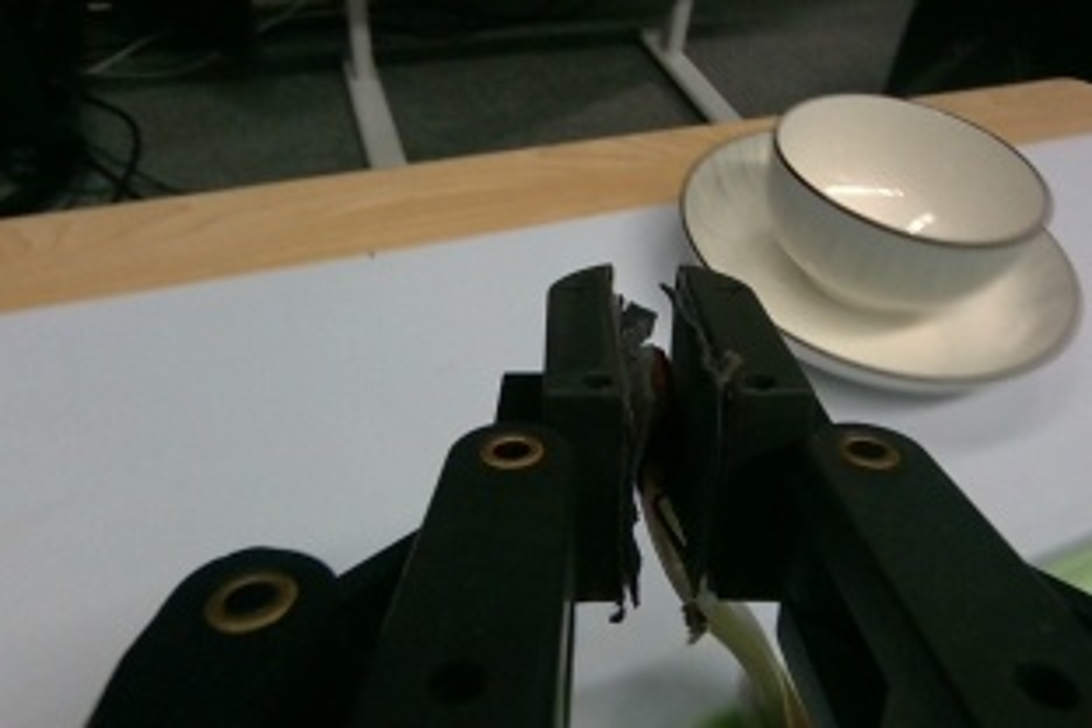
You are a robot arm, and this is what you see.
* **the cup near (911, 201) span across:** 11 centimeters
